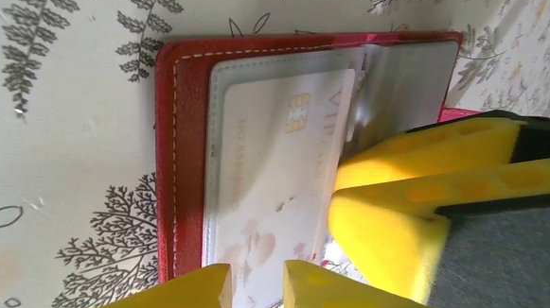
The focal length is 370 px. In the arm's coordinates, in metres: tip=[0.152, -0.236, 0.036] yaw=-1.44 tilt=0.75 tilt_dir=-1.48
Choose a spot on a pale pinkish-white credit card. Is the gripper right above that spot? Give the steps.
Pale pinkish-white credit card: pixel (272, 163)
Going straight down, the gripper lands at: (216, 245)
Error right in the image ≈ 0.022 m
Error up in the image ≈ 0.019 m
Image right, in the arm's axes = (cos(yaw), sin(yaw)) = (cos(-1.44), sin(-1.44)) = (0.130, -0.991)
Image up, in the arm's axes = (-sin(yaw), cos(yaw)) = (0.991, 0.130)
Move = error right × image right + error up × image up = 0.022 × (0.130, -0.991) + 0.019 × (0.991, 0.130) = (0.022, -0.019) m
Goal = tip + move = (0.152, -0.236) + (0.022, -0.019) = (0.174, -0.255) m
Distance to move = √(0.022² + (-0.019)²) = 0.029 m
Lined up (within 0.02 m)? 0.029 ≥ 0.02, so no
